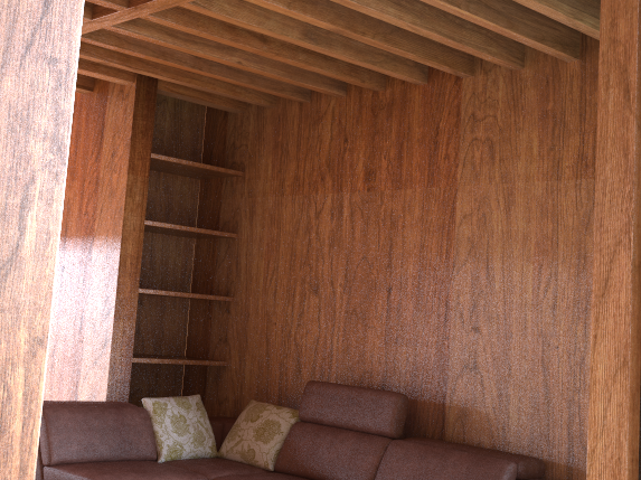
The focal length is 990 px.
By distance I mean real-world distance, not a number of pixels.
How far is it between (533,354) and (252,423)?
4.99 ft

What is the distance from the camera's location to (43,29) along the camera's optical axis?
126cm

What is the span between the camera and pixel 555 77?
455 centimetres

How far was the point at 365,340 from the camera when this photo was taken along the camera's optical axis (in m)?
5.17

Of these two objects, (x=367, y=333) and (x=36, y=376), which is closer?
(x=36, y=376)

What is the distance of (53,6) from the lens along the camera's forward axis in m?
1.27

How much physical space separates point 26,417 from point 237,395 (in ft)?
15.1

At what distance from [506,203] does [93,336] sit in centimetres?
234

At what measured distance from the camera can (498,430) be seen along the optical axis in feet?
15.0

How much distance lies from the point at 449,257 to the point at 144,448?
177 cm

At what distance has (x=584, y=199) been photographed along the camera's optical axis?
439 centimetres

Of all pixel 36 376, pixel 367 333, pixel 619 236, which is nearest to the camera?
pixel 36 376

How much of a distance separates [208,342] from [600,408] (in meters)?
3.84

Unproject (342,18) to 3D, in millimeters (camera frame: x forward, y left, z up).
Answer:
(4199, -96, 943)

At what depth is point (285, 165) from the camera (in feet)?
18.8

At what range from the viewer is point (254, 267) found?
19.1 feet

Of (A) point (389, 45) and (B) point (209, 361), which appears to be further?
(B) point (209, 361)

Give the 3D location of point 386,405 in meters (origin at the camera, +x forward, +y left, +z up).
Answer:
(4.73, -0.30, -0.77)

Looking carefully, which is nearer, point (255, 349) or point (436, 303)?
point (436, 303)

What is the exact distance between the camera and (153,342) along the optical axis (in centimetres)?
600

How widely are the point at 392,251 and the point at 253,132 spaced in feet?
4.41

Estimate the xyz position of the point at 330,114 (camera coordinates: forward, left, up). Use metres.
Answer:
(5.52, -0.06, 0.70)

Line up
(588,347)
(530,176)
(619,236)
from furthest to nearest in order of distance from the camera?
(530,176)
(588,347)
(619,236)
